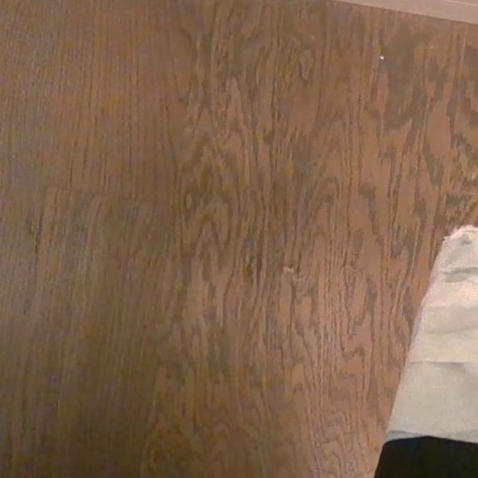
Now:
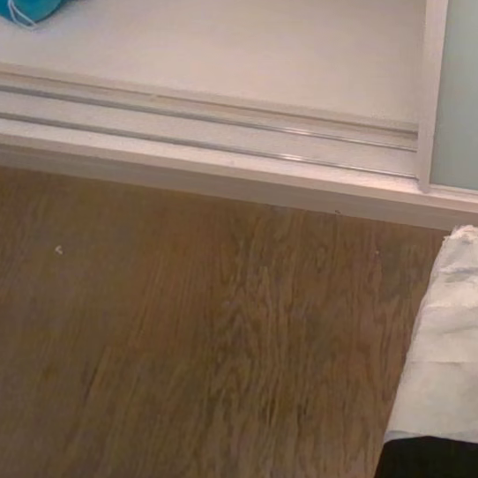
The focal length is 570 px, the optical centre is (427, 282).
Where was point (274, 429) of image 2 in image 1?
[264, 289]
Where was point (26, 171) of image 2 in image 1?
out of view
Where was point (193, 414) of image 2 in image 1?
[167, 271]
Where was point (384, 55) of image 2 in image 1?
out of view
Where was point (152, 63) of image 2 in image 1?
out of view
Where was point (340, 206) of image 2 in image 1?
out of view
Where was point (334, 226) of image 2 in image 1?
[322, 16]
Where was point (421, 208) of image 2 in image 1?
out of view
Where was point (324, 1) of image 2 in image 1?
out of view
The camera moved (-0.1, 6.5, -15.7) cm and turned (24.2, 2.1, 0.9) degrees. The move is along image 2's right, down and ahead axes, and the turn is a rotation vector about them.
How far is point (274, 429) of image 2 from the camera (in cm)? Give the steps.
Match in image 1: (264, 289)
Lens distortion: small
Without the rotation = (264, 289) rotated by (-24.2, -2.1, -0.9) degrees = (225, 552)
Shift in y = 552 - 429 = 123 px
Pixels from centre = 552 - 282 = 270 px
Depth = (focal length · move down - pixels from centre · move ahead) / shift = (570 · 6.5 - 270 · (-15.7)) / 123 = (3705 - (-4239)) / 123 = 7944 / 123 = 64.6 cm
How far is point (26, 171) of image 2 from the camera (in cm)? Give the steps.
Match in image 1: out of view, so can't triangulate
Estimated depth ≈ 74.8 cm
